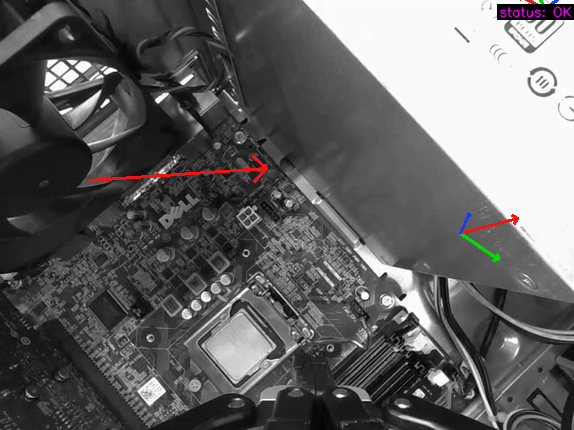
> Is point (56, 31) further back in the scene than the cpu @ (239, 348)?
no
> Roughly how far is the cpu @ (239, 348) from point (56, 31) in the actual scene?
around 174 mm
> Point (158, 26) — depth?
around 145 mm
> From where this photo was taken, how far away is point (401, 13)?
around 77 mm
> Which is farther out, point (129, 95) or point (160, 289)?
point (160, 289)
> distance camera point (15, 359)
around 168 mm
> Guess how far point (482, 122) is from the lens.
around 75 mm
